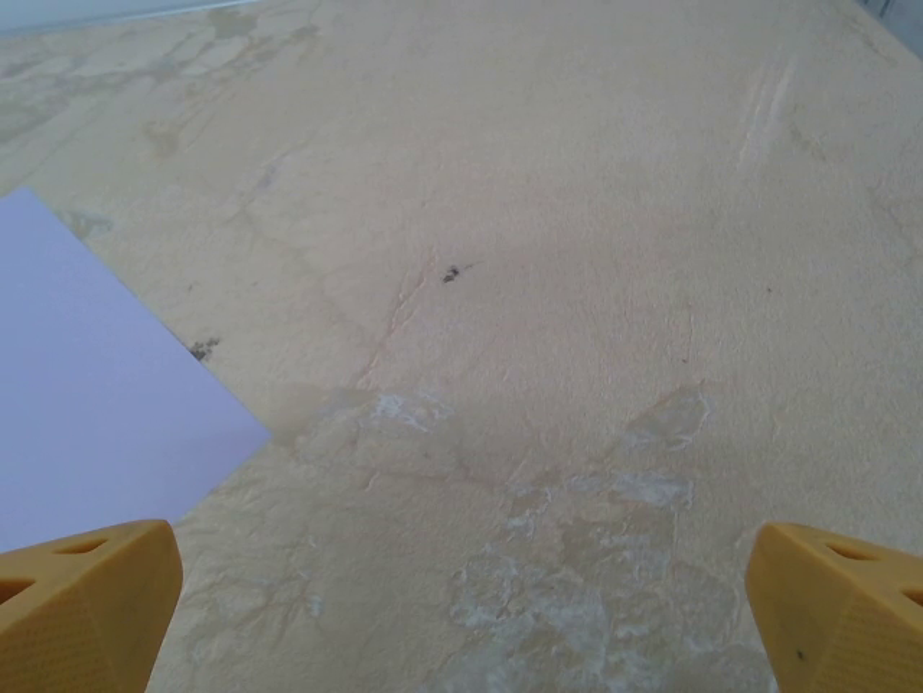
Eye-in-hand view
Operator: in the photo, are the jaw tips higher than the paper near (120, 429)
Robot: no
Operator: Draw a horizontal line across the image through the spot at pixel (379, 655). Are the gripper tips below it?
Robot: no
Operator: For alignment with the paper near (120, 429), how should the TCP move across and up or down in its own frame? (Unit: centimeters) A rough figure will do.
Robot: left by 11 and down by 3
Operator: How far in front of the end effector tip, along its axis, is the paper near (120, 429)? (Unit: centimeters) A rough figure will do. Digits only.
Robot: 8
